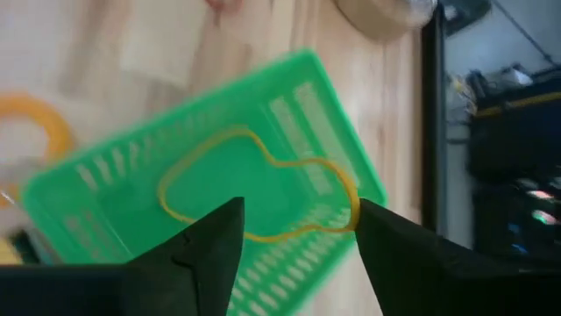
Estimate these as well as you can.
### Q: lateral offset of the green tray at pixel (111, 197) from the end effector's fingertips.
0.101m to the left

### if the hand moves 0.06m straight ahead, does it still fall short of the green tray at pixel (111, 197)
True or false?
False

